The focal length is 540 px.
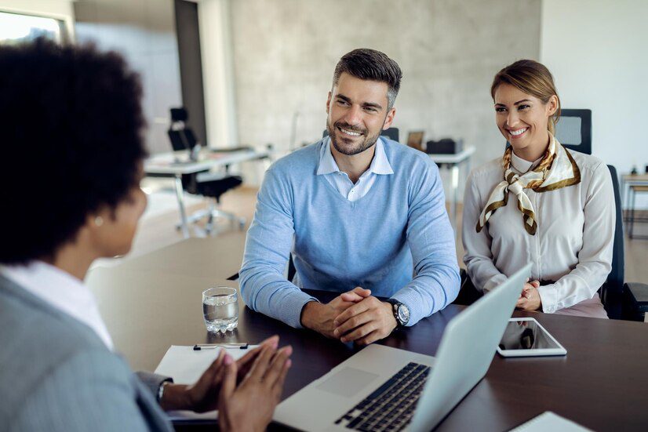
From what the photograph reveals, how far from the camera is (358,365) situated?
1.06 meters

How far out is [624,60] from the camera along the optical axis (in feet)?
17.7

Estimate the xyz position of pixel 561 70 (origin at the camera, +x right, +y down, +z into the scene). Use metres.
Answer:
(2.47, -1.52, 5.58)

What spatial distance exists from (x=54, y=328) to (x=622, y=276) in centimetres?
181

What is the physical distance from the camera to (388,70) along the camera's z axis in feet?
5.55

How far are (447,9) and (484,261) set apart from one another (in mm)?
5192

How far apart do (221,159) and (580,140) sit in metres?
3.90

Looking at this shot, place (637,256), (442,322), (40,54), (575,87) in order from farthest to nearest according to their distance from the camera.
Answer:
(575,87) > (637,256) > (442,322) > (40,54)

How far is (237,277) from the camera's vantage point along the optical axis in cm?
183

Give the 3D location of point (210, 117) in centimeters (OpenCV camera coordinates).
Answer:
(-165, -143, 781)

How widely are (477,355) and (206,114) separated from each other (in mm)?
7407

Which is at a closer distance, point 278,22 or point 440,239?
point 440,239

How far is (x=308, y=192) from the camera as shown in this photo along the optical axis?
1.66 m

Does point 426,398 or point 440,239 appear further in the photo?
point 440,239

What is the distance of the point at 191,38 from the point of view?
749 cm

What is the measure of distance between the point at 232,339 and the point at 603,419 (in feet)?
2.47

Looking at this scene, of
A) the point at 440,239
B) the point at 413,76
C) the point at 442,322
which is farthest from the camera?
the point at 413,76

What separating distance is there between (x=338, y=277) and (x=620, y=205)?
100cm

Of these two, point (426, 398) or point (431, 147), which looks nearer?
point (426, 398)

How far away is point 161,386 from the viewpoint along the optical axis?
0.94 metres

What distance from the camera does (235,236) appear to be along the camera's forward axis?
8.18 feet

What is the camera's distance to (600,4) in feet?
17.6

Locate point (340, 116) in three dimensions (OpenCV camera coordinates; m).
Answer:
(0.05, -0.32, 1.70)
